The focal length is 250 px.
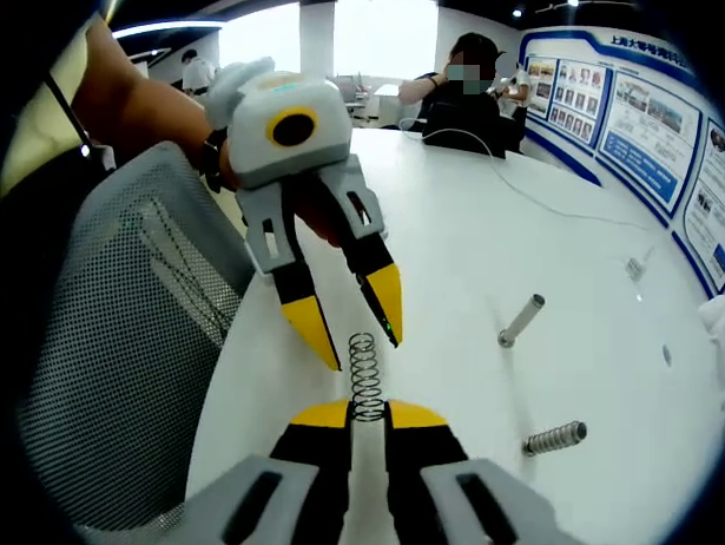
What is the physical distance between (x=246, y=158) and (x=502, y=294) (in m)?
0.245

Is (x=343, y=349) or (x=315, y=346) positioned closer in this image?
(x=315, y=346)

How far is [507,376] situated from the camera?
16.1 centimetres

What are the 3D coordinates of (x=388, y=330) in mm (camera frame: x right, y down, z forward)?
(16, 35, 146)

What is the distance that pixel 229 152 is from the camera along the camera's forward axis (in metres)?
0.119

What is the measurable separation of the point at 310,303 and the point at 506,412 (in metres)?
0.162

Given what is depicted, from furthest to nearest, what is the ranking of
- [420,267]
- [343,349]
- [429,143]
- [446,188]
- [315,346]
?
[429,143] > [446,188] > [420,267] > [343,349] > [315,346]

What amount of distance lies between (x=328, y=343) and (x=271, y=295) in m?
0.108

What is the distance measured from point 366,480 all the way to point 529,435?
12.5cm

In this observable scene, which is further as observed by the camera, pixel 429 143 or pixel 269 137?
pixel 429 143

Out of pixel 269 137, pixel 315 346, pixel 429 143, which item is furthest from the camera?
pixel 429 143

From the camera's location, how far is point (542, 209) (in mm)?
357

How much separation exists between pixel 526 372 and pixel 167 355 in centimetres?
33.1

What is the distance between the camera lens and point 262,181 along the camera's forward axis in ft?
0.468

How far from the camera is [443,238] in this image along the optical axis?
280mm

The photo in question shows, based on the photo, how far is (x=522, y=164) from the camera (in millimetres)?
535

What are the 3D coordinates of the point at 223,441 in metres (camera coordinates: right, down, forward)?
(-0.100, 0.118, 0.125)

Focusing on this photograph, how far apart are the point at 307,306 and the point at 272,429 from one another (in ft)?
0.302

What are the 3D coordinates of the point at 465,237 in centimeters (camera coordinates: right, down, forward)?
(12.4, -4.3, 28.3)

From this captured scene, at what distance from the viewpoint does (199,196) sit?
0.617 ft

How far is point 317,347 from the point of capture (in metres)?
0.134

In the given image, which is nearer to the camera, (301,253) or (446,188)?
(301,253)

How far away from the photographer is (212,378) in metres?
0.160
